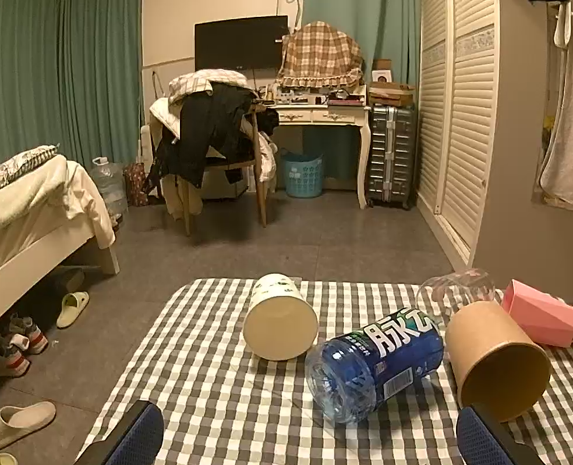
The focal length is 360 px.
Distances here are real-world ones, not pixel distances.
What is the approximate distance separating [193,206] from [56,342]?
1.165 meters

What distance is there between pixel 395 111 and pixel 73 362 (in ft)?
7.255

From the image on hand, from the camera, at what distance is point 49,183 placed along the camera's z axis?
112.8 cm

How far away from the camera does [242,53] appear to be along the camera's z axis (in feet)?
8.331

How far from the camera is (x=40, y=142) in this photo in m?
2.705

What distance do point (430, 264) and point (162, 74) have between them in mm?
2592

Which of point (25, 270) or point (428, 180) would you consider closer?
point (25, 270)

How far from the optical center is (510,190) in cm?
115.9

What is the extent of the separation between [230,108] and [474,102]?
1.113 meters

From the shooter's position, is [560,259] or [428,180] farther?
[428,180]

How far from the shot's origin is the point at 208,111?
1.572m

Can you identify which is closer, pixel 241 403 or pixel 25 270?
pixel 241 403

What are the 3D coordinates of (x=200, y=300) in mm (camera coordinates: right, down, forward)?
(-111, 84, 445)

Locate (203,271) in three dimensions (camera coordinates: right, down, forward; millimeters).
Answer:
(-388, 173, 1641)

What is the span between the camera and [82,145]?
313.0 cm

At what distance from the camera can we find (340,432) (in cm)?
25.2

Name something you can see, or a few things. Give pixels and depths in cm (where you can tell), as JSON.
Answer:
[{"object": "pink faceted cup", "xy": [542, 311], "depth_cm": 31.8}, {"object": "blue water bottle", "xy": [372, 365]}, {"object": "clear glass", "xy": [456, 285]}, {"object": "wardrobe", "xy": [468, 96], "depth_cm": 150.2}, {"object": "brown paper cup", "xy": [500, 362], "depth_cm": 28.5}, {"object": "white paper cup", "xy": [280, 318], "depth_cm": 32.6}]

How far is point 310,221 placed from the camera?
220.9 cm
